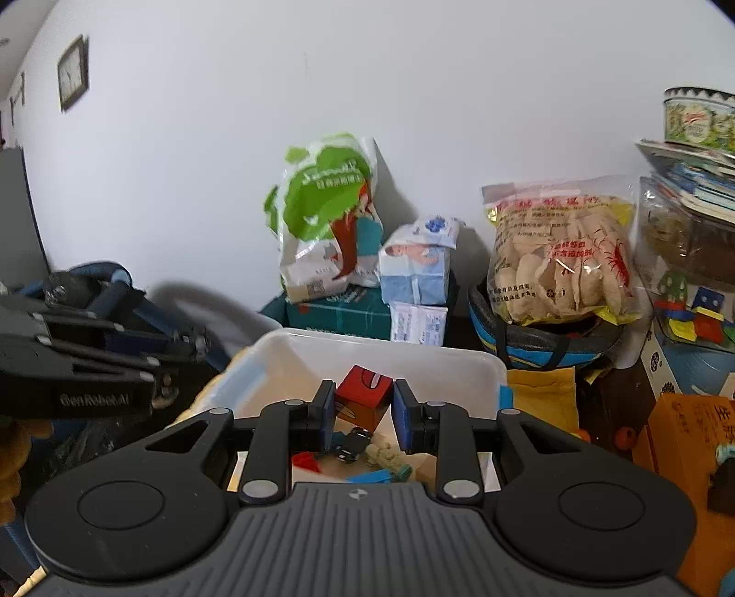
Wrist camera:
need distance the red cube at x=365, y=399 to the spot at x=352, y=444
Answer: About 29.7 centimetres.
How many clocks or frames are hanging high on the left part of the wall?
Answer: One.
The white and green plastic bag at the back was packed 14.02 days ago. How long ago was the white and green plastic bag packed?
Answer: 14.02 days ago.
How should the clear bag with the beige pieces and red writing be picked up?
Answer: Gently, supporting it from below.
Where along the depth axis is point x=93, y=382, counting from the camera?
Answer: About 9.5 centimetres.
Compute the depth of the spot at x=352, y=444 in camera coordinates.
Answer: About 39.5 centimetres.
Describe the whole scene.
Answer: A dark gripper holds a small red block above a whitish plastic bin with a few small items in it. Behind the bin, bags and packages are piled up against a plain white wall. There is an orange box on the right and a dark robotic device on the left.
